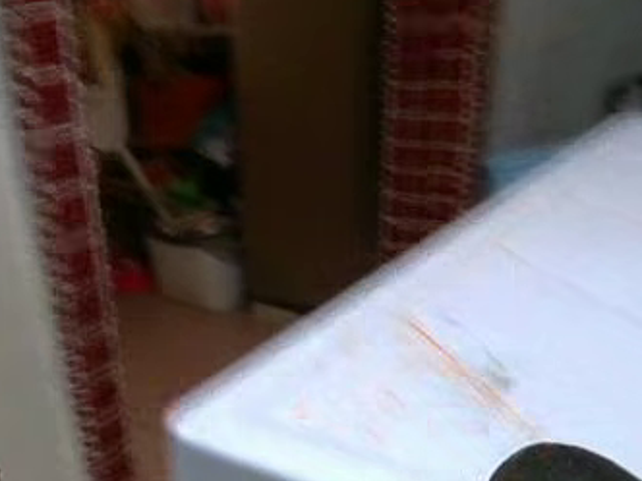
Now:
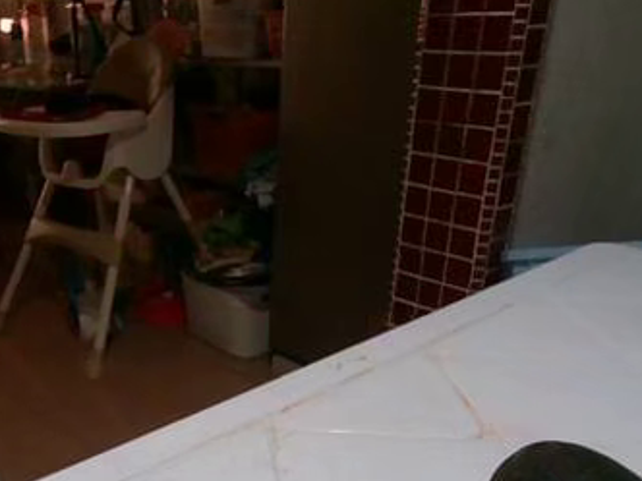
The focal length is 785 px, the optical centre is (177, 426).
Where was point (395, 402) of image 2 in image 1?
[590, 216]
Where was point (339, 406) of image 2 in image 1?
[552, 223]
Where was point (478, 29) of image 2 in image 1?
out of view
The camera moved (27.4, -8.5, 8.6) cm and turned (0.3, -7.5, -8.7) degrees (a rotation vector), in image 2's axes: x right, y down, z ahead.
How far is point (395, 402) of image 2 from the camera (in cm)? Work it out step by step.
Same point in image 1: (590, 216)
Lens distortion: small
Corrected for the turn = (590, 216) rotated by (-0.3, 7.5, 8.7) degrees = (761, 281)
Shift in x = 761 − 395 = 366 px
Pixels from centre = 761 − 177 = 584 px
Depth = (focal length × move right − pixels from centre × move ahead) / shift = (785 × 27.4 − 584 × 8.6) / 366 = (21509 − 5022.4) / 366 = 16486.6 / 366 = 45.0 cm
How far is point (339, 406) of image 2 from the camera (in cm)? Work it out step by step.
Same point in image 1: (552, 223)
Lens distortion: small
Corrected for the turn = (552, 223) rotated by (-0.3, 7.5, 8.7) degrees = (716, 283)
Shift in x = 716 − 339 = 377 px
Pixels from centre = 716 − 177 = 539 px
Depth = (focal length × move right − pixels from centre × move ahead) / shift = (785 × 27.4 − 539 × 8.6) / 377 = (21509 − 4635.4) / 377 = 16873.6 / 377 = 44.8 cm
